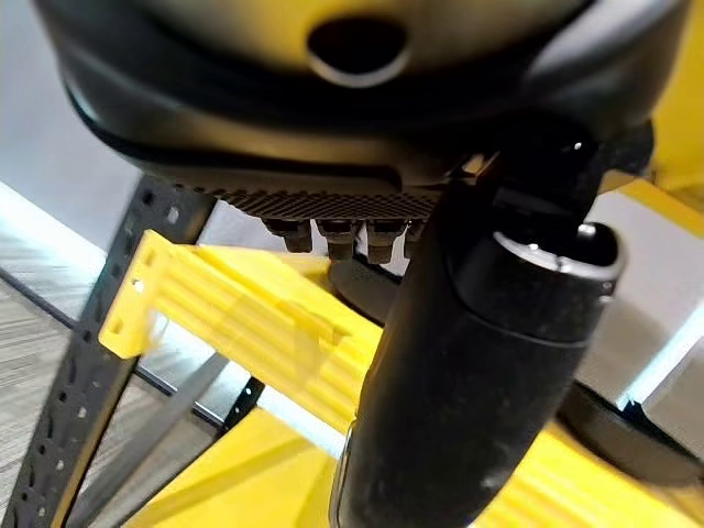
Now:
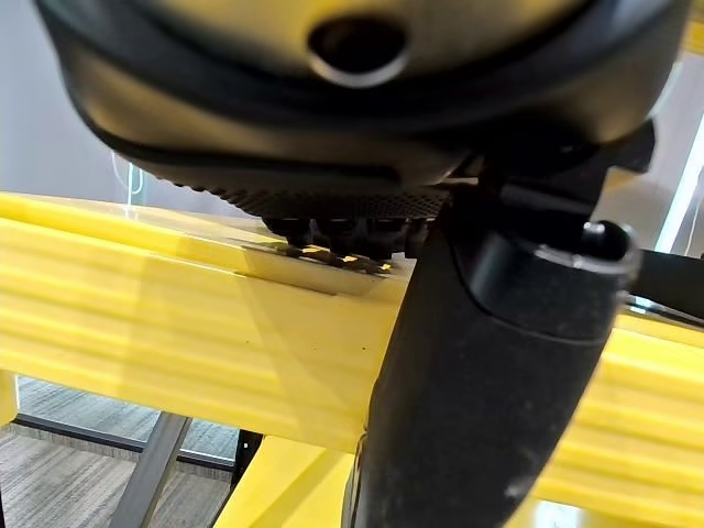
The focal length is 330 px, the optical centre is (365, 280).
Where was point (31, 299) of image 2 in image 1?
[194, 294]
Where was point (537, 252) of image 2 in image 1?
moved
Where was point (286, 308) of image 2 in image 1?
[305, 342]
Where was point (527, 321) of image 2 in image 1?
on the gripper
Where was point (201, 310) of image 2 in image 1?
[269, 328]
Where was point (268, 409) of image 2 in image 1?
[280, 381]
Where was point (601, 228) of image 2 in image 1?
on the gripper
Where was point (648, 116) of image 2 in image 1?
on the gripper
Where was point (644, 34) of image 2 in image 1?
on the gripper
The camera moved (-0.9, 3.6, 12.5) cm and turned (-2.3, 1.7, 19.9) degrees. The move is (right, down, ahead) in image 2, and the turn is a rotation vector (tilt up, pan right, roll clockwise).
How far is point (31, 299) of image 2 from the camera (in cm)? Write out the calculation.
Match in image 1: (194, 294)
Lens distortion: small
Without the rotation = (194, 294) rotated by (2.3, -1.7, -19.9) degrees = (195, 341)
Parallax in x = 195 − 31 = 164 px
Pixels from centre = 195 − 365 = -170 px
Depth = (focal length × move right − pixels from centre × move ahead) / parallax = (330 × (-0.9) − (-170) × 12.5) / 164 = (-297 − (-2125)) / 164 = 1828 / 164 = 11.1 cm
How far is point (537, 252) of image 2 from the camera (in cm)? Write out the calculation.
Match in image 1: it moved, so can't triangulate
Depth ≈ 5.7 cm
